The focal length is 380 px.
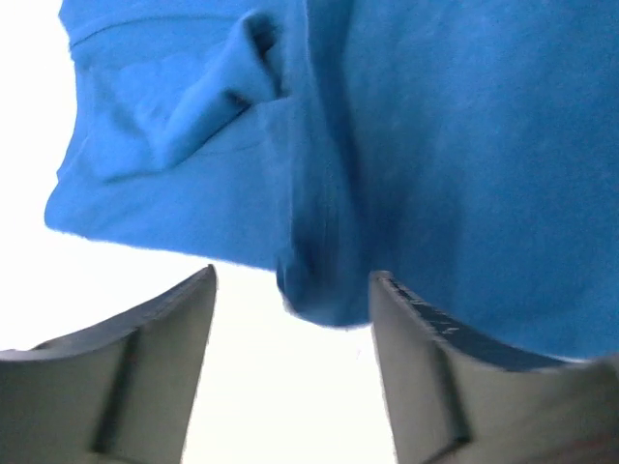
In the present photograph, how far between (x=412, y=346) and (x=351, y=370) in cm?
12.6

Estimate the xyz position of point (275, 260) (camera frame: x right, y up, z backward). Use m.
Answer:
(-0.019, -0.015, -0.215)

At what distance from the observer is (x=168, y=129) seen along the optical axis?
22.7 centimetres

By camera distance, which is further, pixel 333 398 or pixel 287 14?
pixel 333 398

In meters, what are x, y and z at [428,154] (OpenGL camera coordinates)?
(0.056, 0.037, -0.174)

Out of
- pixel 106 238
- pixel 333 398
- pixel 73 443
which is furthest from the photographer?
pixel 106 238

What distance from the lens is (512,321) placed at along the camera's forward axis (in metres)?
0.159

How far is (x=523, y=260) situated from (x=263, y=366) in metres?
0.158

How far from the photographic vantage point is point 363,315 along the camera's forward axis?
19.1 centimetres

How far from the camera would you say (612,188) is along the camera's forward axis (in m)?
0.142

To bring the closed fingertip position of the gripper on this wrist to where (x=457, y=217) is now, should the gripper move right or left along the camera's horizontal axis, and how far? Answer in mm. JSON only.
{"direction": "right", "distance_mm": 73}

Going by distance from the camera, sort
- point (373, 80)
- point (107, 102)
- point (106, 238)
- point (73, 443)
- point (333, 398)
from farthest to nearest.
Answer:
point (106, 238) > point (107, 102) > point (333, 398) > point (373, 80) > point (73, 443)

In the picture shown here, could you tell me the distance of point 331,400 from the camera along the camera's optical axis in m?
0.215

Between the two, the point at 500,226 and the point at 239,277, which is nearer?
the point at 500,226

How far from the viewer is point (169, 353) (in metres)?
0.101

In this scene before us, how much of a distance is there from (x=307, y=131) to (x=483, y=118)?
0.256ft

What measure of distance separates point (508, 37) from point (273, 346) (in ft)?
0.646

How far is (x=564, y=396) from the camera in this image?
0.042 m

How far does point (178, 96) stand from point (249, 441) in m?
0.225

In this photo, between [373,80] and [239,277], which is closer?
[373,80]

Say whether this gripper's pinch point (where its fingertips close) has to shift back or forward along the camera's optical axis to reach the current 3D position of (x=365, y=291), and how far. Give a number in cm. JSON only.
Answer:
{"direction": "forward", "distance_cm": 3.9}

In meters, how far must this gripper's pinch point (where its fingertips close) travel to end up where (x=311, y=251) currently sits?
0.043

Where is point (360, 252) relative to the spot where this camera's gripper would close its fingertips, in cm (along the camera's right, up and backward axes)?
(3.2, 0.9, -3.8)

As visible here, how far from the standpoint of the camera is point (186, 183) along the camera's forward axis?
0.796 ft

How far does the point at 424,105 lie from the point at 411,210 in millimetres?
48

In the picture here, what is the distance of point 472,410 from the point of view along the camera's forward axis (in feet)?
0.191

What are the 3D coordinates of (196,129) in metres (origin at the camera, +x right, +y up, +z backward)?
(-0.064, 0.061, -0.218)
